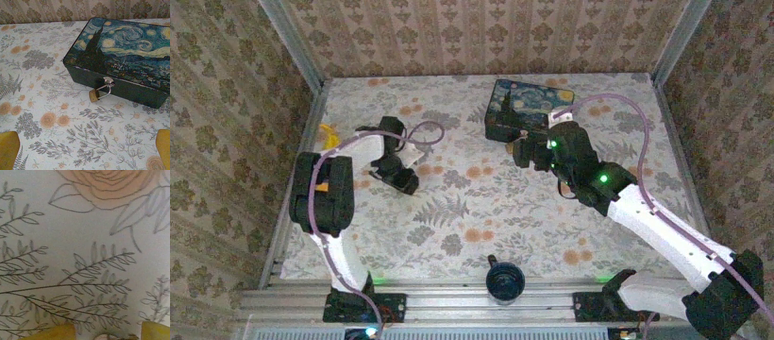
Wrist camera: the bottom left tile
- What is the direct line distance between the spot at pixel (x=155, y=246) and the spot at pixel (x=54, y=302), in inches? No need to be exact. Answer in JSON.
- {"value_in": 2}
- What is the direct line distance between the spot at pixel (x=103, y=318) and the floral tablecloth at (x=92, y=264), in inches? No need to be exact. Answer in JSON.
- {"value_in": 1}
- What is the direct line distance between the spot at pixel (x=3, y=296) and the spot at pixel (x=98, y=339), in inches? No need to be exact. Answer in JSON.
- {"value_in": 2}
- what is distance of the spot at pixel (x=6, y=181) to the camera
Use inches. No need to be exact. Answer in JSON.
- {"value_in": 3}
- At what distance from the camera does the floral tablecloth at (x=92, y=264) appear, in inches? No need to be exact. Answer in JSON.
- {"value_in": 3}
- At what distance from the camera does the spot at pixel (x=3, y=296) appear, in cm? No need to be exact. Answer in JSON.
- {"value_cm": 9}
